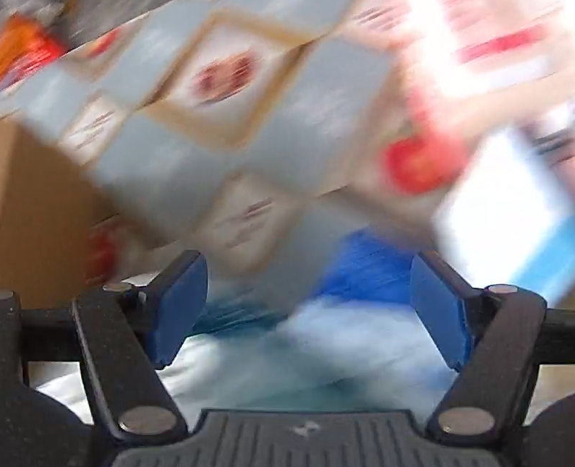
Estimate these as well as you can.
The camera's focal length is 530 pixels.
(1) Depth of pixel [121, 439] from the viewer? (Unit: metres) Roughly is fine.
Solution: 0.06 m.
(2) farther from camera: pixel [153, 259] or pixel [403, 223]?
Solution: Pixel [153, 259].
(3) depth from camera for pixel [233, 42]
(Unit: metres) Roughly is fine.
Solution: 0.49 m.
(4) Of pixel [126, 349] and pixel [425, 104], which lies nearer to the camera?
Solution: Pixel [126, 349].
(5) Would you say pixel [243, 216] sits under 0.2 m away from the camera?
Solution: No.
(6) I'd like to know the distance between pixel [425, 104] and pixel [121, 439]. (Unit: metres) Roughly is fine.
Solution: 0.32 m.
